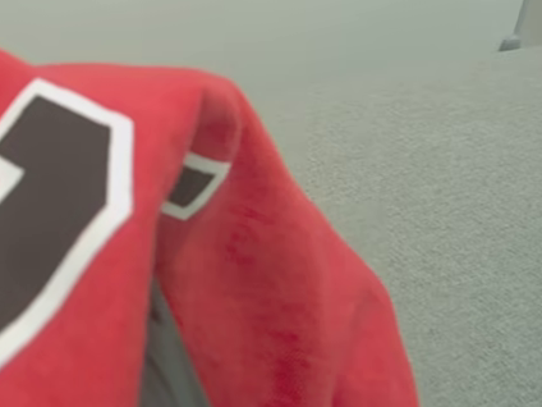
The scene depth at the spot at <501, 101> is 551mm.
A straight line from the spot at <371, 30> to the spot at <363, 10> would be 36mm long.
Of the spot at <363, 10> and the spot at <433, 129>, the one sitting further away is the spot at <363, 10>.
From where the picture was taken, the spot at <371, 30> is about 984mm away.
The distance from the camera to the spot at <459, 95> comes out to 557mm.
